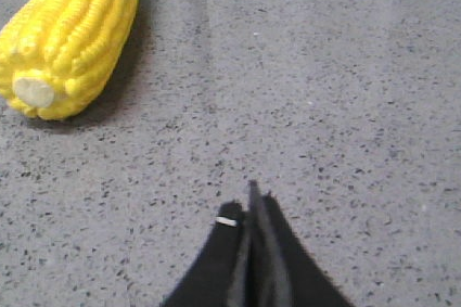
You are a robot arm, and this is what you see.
The corn lies ahead of the gripper tips, along the gripper axis, by 5.3 in.
Before approaching the corn, the arm must first move 3.1 in to the left and 0.6 in up.
